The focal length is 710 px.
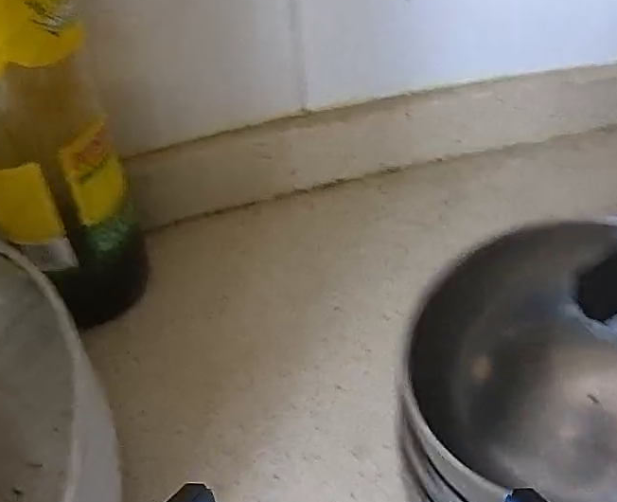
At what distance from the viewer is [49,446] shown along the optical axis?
23.9 cm

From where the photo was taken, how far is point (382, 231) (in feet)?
1.264

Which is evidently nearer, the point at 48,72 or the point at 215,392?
the point at 48,72

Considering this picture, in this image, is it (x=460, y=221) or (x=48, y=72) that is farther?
(x=460, y=221)

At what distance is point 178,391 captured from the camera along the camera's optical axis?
312 mm

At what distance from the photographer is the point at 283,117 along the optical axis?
404 millimetres

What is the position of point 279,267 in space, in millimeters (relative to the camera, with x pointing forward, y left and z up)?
(370, 15, -8)

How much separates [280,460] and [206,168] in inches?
7.02

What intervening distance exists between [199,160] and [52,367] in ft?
0.533

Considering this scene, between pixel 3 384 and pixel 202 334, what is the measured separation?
105 mm

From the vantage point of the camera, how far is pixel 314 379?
310 mm

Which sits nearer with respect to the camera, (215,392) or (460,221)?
(215,392)

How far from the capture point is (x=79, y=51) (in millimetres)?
281

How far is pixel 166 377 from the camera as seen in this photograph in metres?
0.319

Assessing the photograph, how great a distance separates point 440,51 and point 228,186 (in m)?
0.146

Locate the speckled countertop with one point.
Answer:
[273,362]

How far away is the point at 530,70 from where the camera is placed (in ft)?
1.404

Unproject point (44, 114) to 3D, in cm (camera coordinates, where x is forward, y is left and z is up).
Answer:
(27.4, 10.7, 5.7)
